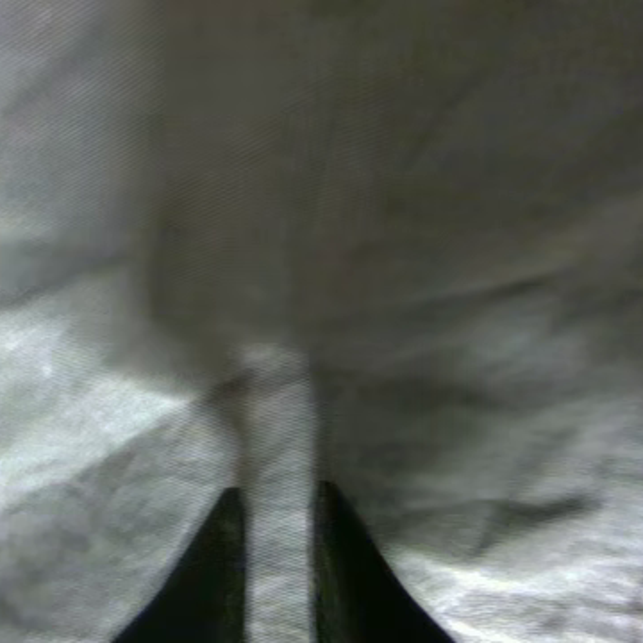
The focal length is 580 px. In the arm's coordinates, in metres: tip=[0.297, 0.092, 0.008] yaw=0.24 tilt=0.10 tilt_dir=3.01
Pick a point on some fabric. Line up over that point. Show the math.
Fabric: pixel (159, 250)
Spot straight below the gripper: (284, 462)
Gap right in the image: about -0.021 m
Gap up in the image: about 0.041 m
Image right, in the arm's axes = (cos(yaw), sin(yaw)) = (cos(0.24), sin(0.24)) = (0.971, 0.238)
Image up, in the arm's axes = (-sin(yaw), cos(yaw)) = (-0.238, 0.971)
Move = gap right * image right + gap up * image up = -0.021 * (0.971, 0.238) + 0.041 * (-0.238, 0.971) = (-0.030, 0.035) m
Goal = tip + move = (0.297, 0.092) + (-0.030, 0.035) = (0.267, 0.127) m
Length of the move = sqrt((-0.030)^2 + 0.035^2) = 0.046 m
Lined up already (within 0.02 m)? 0.046 >= 0.02, so no
